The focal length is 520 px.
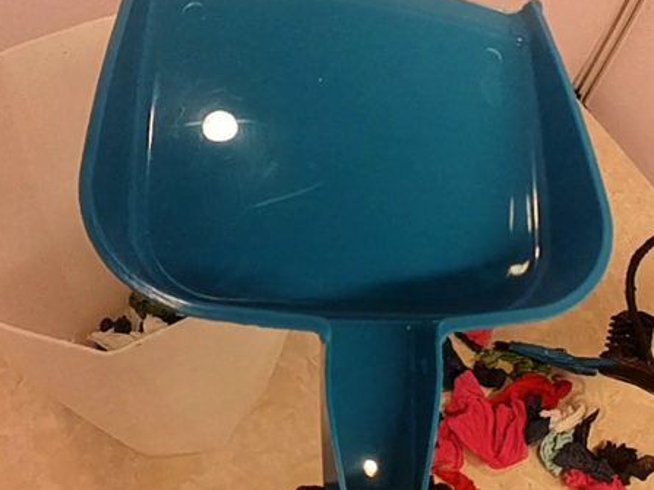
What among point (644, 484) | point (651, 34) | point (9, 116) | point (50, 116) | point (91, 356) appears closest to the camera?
point (91, 356)

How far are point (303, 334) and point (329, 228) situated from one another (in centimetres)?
38.8

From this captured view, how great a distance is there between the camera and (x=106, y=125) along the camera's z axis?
94 millimetres

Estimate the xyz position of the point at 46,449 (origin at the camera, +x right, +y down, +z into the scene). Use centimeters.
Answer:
(-24.9, 17.6, 38.4)

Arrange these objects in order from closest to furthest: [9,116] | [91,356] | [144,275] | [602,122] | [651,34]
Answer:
[144,275], [91,356], [9,116], [651,34], [602,122]

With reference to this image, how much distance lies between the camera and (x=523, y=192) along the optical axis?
12.8 centimetres

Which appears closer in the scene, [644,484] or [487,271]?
[487,271]

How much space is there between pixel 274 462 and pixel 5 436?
0.812ft

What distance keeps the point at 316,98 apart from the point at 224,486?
36.8cm

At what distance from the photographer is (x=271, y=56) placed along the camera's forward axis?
0.412ft

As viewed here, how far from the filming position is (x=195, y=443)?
35.7 centimetres

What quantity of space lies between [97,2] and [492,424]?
0.567 meters

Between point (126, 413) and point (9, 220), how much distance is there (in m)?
0.148

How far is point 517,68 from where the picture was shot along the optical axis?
0.461 feet

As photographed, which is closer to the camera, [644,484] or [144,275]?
[144,275]

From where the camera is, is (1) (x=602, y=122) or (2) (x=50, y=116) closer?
(2) (x=50, y=116)

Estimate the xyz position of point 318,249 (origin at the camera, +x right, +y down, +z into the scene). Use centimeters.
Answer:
(-0.2, 0.1, 11.4)

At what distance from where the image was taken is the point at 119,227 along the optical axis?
96mm

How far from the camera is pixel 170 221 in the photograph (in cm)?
10.9

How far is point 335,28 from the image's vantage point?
5.18 inches

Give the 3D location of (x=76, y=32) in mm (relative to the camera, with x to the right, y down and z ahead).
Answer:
(-151, -126, 268)

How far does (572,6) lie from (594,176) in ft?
2.555

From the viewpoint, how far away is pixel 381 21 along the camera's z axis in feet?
0.444
